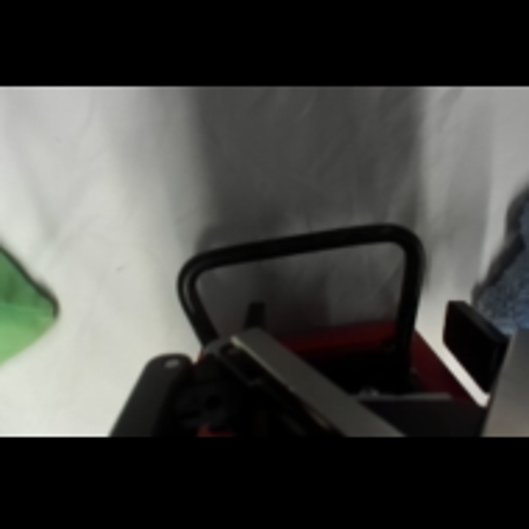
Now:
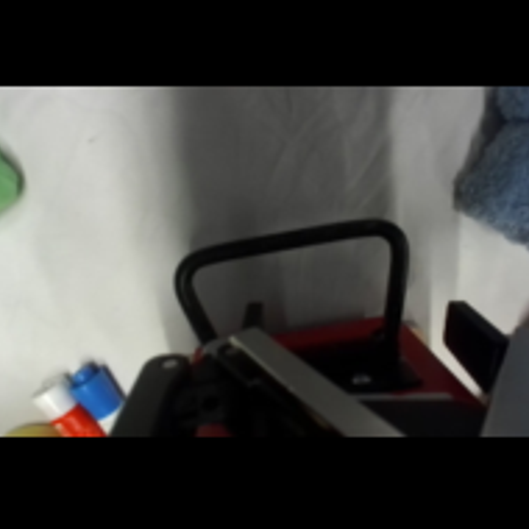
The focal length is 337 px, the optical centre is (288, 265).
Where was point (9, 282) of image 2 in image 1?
[49, 389]
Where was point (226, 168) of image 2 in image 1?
[249, 288]
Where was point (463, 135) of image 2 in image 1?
[486, 249]
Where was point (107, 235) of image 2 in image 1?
[137, 348]
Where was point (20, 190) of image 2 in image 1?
[56, 315]
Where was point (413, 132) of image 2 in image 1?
[435, 249]
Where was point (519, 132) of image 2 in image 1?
out of view
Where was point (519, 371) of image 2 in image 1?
on the gripper
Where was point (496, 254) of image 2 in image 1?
hidden
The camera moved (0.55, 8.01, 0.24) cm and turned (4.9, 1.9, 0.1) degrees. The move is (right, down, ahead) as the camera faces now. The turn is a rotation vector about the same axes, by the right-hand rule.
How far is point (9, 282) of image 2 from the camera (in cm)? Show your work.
In image 1: (49, 389)
Lens distortion: small
Without the rotation = (49, 389) rotated by (-4.9, -1.9, -0.1) degrees = (23, 427)
Disparity in y = 427 - 282 = 145 px
Pixels from centre = 427 - 265 = 162 px
Depth = (focal length * move down - pixels from centre * move ahead) / disparity = (337 * 8.01 - 162 * 0.24) / 145 = (2699.37 - 38.88) / 145 = 2660.49 / 145 = 18.3 cm
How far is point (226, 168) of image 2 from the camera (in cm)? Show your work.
In image 1: (249, 288)
Lens distortion: small
Without the rotation = (249, 288) rotated by (-4.9, -1.9, -0.1) degrees = (237, 317)
Disparity in y = 317 - 168 = 149 px
Pixels from centre = 317 - 265 = 52 px
Depth = (focal length * move down - pixels from centre * move ahead) / disparity = (337 * 8.01 - 52 * 0.24) / 149 = (2699.37 - 12.48) / 149 = 2686.89 / 149 = 18.0 cm
